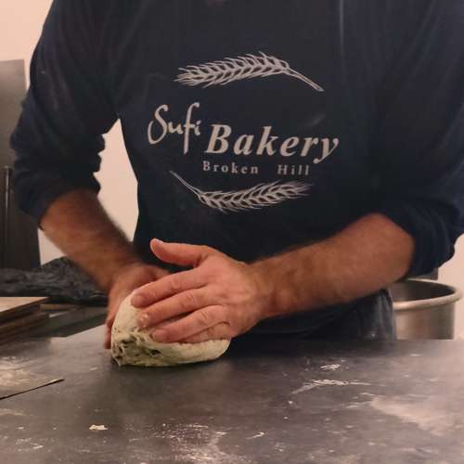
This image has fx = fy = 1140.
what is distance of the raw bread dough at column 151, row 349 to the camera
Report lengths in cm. 152 cm
